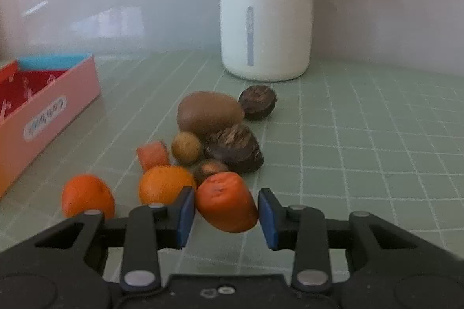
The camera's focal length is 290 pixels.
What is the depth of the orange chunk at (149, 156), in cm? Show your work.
Actual size ≈ 2.4 cm
Edge pixels: (138, 160), (167, 151)
Size in pixels = sqrt((167 - 138)^2 + (160 - 151)^2) = 30 px
Depth = focal length * actual size / size in pixels = 290 * 2.4 / 30 = 23.2 cm
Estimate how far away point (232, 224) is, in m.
0.122
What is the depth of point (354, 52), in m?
0.451
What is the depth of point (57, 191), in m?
0.218
